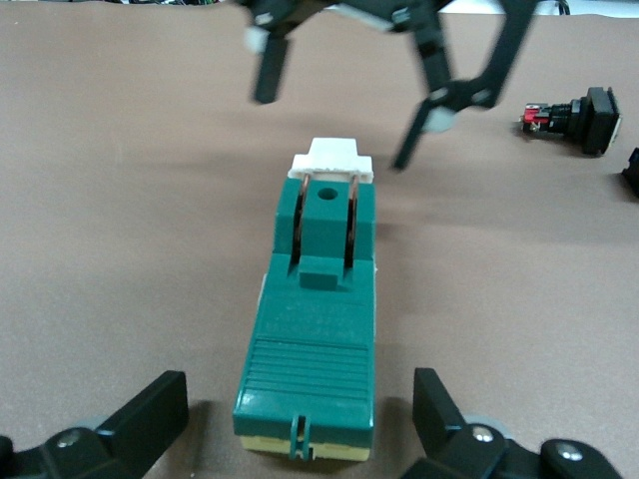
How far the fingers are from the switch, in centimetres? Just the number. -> 4.5
